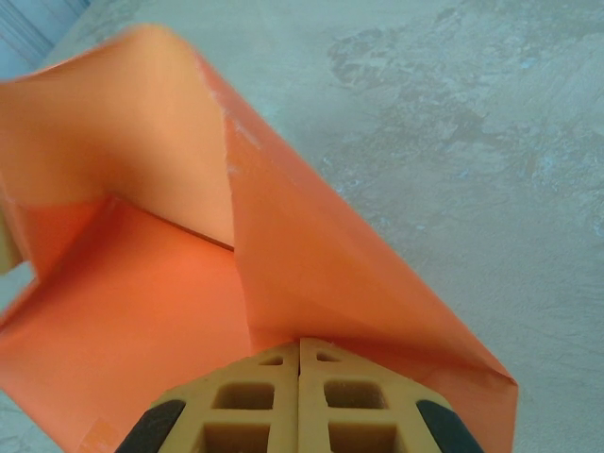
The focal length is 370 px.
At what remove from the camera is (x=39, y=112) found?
0.10 metres

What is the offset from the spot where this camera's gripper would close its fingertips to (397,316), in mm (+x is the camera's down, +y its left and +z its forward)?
(-14, -21, -12)

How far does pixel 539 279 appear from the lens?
224mm

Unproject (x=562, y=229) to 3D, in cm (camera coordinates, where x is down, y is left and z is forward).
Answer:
(0.3, -16.6, 23.3)

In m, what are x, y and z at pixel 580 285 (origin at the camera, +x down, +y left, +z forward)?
(0.036, -0.165, 0.216)

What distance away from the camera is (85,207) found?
12.6 centimetres

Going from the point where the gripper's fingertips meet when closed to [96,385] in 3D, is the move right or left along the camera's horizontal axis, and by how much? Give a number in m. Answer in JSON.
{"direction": "left", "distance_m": 0.063}

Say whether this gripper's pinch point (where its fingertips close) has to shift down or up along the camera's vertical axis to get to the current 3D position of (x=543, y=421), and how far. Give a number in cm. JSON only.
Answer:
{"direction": "down", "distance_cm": 6.9}

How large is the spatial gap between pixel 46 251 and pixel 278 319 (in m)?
0.08

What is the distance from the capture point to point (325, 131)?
0.33 m

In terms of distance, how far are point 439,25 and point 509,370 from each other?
0.993ft

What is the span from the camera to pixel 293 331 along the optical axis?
0.09m

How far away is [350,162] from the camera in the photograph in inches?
11.96

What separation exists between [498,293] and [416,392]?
190mm

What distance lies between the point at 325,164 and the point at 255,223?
23.9 cm

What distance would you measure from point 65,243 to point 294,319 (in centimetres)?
8.8

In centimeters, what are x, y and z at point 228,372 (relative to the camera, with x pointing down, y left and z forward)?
(3.0, 1.4, 7.5)

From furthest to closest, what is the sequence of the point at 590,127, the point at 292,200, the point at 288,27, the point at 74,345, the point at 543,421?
the point at 288,27, the point at 590,127, the point at 543,421, the point at 74,345, the point at 292,200

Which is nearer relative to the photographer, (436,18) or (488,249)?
(488,249)

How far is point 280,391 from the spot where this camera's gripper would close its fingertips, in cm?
2.6

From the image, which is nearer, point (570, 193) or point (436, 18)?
point (570, 193)

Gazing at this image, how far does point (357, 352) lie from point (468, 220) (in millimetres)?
196

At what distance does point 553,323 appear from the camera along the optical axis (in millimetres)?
212

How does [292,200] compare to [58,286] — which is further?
[58,286]

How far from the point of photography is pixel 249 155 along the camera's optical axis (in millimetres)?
74

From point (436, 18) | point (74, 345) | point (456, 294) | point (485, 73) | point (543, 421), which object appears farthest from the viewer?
point (436, 18)

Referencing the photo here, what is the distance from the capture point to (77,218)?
125 millimetres
